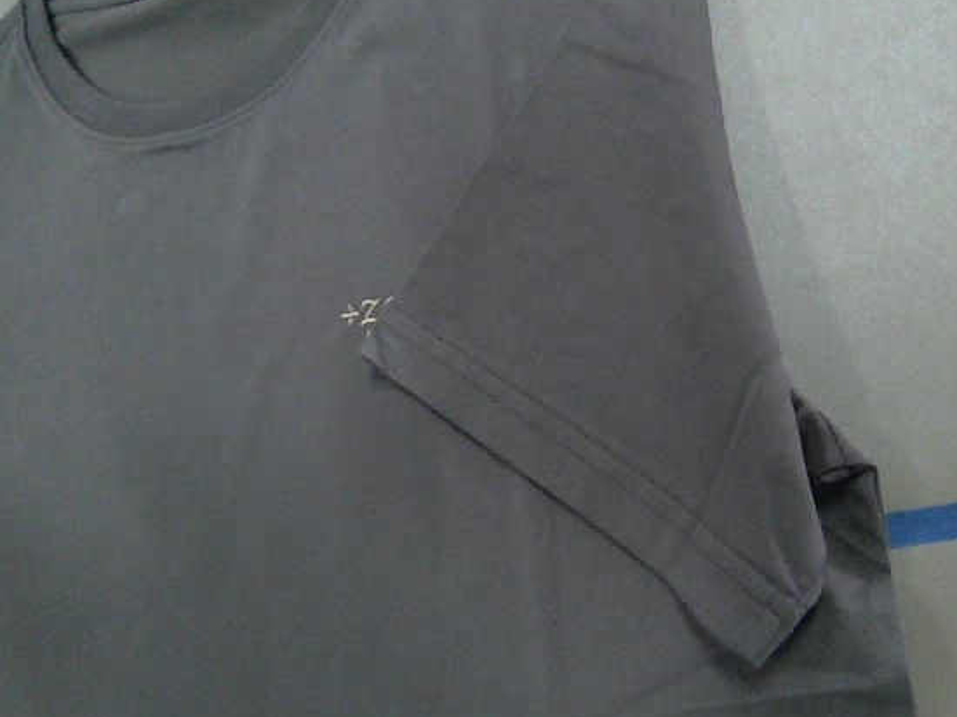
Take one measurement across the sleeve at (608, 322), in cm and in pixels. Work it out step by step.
Physical size ≈ 13.7 cm
Edges: (382, 369), (760, 291)
Size in the image = √((760 − 382)² + (369 − 291)²) = 386 px
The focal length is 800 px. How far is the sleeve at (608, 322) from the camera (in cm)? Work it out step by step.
Distance = focal length × physical size ÷ size in the image = 800 × 13.7 ÷ 386 = 28.4 cm
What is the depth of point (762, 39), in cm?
27.3
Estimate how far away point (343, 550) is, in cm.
28.7
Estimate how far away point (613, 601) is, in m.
0.252
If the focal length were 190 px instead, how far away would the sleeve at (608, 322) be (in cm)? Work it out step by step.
Distance = focal length × physical size ÷ size in the image = 190 × 13.7 ÷ 386 = 6.7 cm
